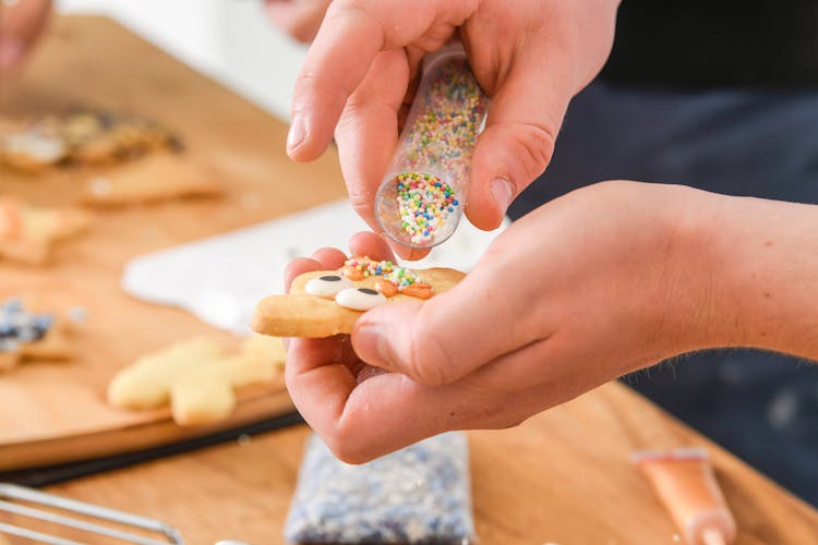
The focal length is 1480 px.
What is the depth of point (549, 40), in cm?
55.7
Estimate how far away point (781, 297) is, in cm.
45.6
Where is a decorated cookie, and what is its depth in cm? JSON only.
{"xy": [346, 297], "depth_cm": 47.5}
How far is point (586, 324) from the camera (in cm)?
45.0
